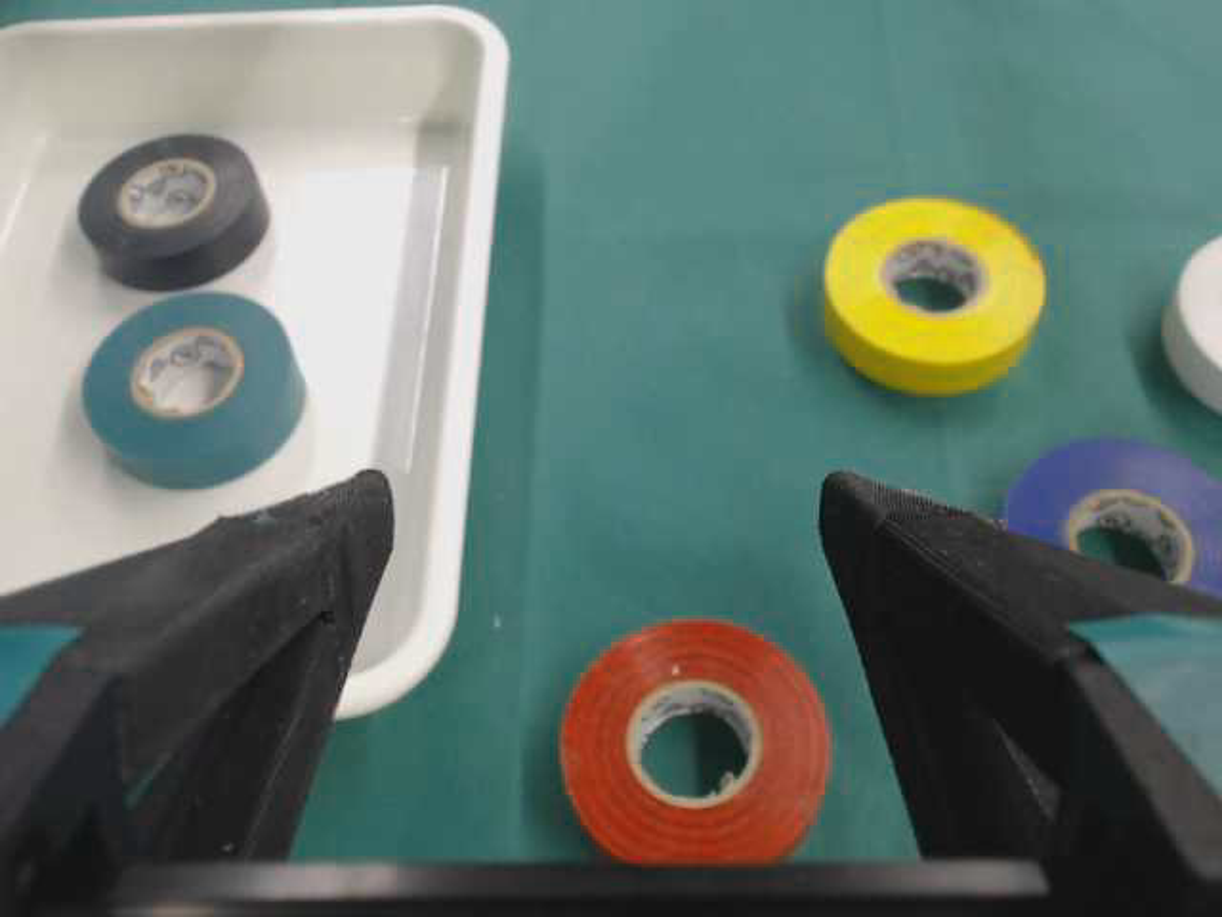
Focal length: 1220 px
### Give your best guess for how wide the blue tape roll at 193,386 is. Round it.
Roughly 0.07 m.

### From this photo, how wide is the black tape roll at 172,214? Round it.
Roughly 0.06 m.

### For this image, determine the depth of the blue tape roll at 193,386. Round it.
Roughly 0.43 m.

